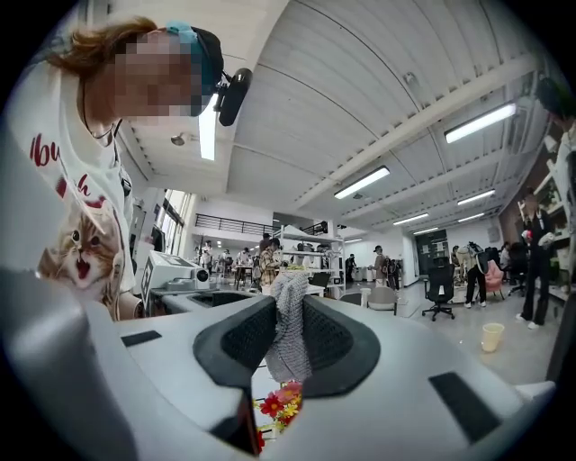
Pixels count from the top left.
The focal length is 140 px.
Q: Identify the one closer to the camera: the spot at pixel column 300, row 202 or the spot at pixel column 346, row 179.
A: the spot at pixel column 346, row 179
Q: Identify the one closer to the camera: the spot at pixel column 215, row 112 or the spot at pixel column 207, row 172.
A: the spot at pixel column 215, row 112
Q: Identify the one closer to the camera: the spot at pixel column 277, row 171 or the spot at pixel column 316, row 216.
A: the spot at pixel column 277, row 171
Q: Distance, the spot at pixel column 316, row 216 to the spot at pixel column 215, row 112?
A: 3.82 m
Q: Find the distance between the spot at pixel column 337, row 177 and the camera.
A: 2.50 m
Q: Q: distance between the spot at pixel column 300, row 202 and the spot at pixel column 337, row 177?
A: 1.44 m
